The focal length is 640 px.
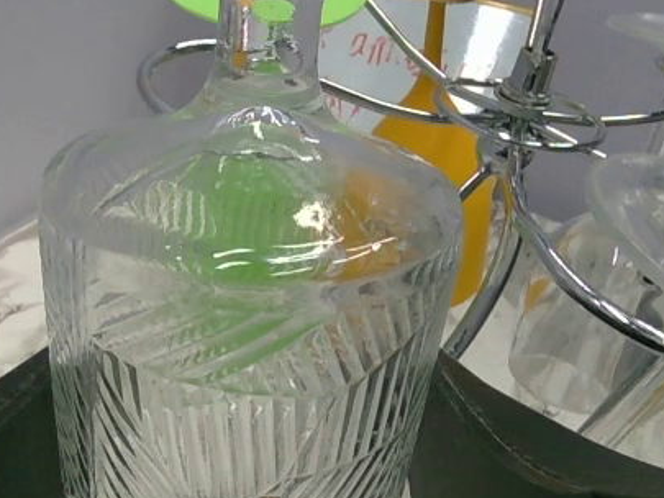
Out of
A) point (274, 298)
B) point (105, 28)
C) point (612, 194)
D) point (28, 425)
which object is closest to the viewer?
point (274, 298)

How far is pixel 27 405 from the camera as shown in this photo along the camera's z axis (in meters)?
0.10

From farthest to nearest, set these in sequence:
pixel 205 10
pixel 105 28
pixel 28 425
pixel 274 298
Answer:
pixel 105 28, pixel 205 10, pixel 28 425, pixel 274 298

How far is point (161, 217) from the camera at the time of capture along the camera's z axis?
84 millimetres

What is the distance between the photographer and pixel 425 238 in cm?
9.4

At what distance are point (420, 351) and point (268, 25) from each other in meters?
0.05

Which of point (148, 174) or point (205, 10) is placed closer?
point (148, 174)

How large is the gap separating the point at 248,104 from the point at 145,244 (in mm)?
27

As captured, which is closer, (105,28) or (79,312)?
(79,312)

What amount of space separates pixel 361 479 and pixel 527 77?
6.08 inches

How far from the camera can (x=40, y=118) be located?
617 mm

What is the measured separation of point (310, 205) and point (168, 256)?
21 millimetres

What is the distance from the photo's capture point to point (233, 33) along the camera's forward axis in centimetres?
9.1

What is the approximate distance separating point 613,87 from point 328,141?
2.666ft

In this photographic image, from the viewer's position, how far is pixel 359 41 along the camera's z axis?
0.74m

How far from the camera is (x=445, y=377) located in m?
0.12

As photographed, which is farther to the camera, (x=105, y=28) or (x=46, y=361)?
(x=105, y=28)

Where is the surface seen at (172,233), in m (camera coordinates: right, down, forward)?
(-0.021, -0.002, 0.082)

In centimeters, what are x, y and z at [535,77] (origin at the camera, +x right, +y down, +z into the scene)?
(6.4, -5.4, 21.2)

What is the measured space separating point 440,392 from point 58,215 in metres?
0.07

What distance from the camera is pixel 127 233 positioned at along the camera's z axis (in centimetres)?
8.3

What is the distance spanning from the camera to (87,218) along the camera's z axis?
0.281ft

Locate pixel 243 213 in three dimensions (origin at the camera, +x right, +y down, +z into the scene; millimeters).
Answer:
(-12, -5, 85)
